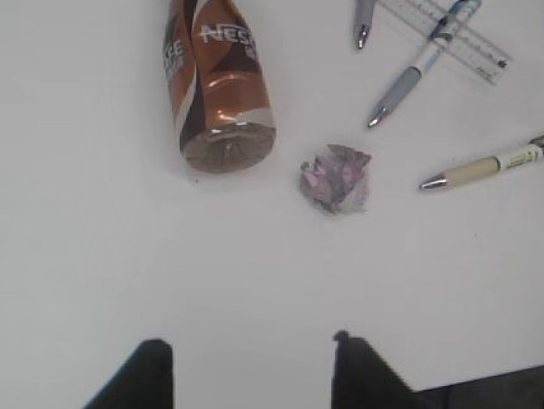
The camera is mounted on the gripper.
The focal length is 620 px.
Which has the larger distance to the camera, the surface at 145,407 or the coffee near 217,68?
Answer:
the coffee near 217,68
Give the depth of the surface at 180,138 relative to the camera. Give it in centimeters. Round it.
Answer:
roughly 35 centimeters
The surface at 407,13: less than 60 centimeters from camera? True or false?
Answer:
true
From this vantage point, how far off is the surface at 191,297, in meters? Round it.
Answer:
roughly 0.36 meters
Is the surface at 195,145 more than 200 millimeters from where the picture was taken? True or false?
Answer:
true
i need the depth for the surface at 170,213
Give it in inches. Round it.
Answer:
roughly 15 inches
